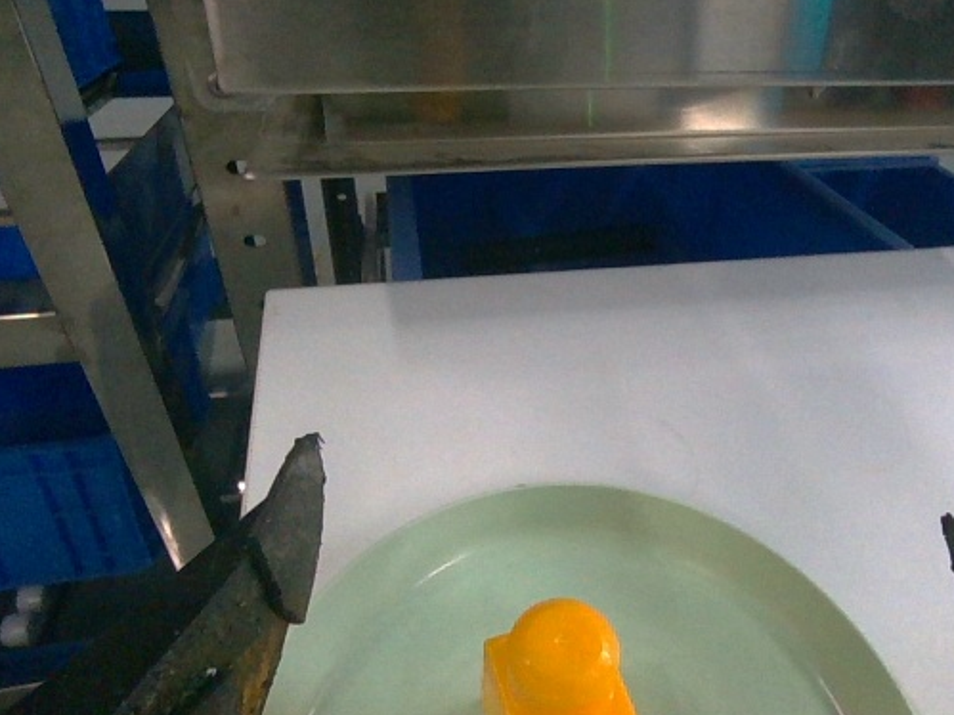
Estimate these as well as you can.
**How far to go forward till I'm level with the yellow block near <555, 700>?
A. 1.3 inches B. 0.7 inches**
A

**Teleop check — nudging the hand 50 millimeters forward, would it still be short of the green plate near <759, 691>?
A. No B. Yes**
B

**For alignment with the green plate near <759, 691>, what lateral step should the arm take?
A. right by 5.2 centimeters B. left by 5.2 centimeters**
A

